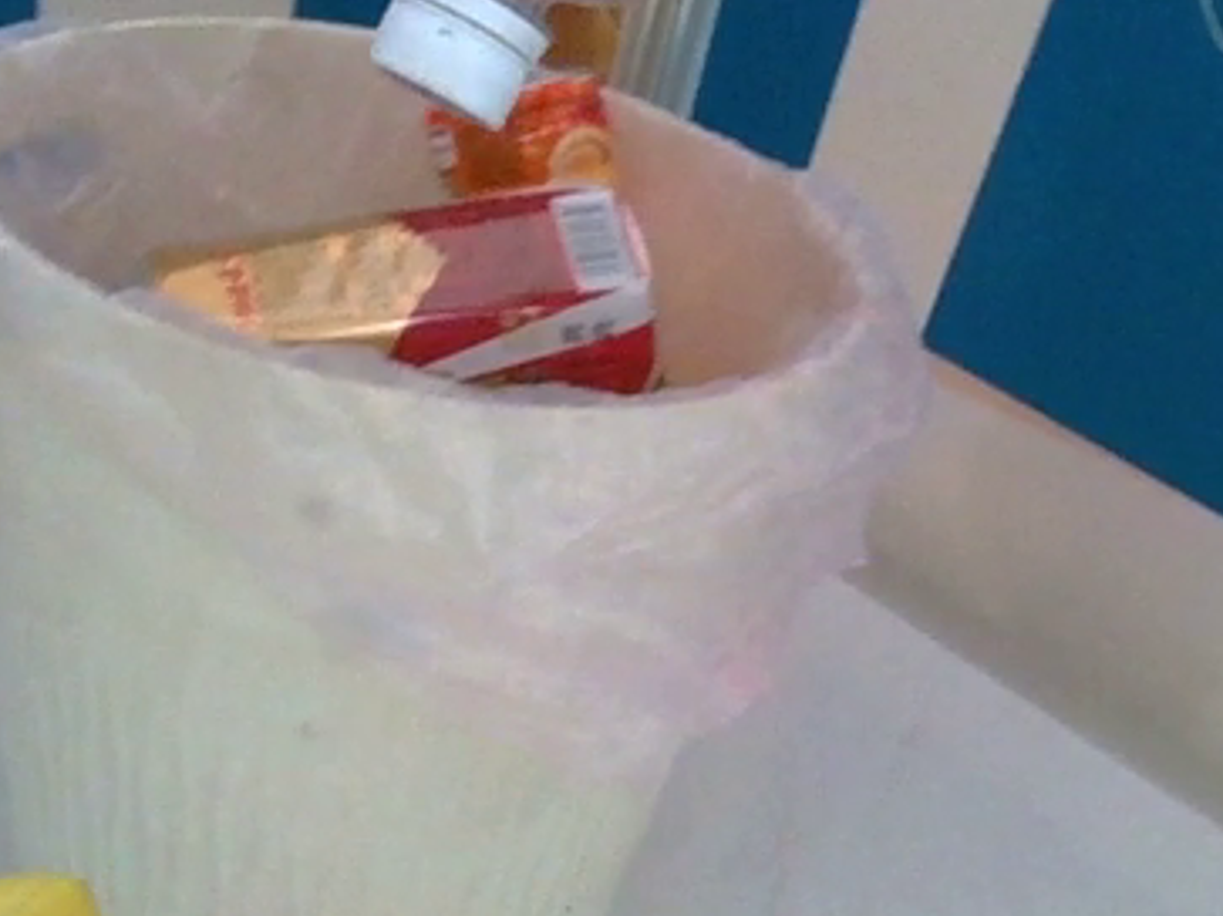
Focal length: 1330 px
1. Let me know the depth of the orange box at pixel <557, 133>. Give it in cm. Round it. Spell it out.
forty-four centimetres
